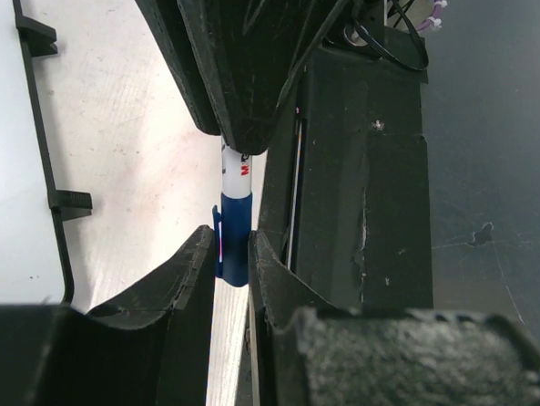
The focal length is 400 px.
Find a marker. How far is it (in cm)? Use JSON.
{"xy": [234, 218], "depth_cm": 13.9}
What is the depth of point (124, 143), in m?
0.331
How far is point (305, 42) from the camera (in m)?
0.107
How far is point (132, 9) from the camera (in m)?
0.373
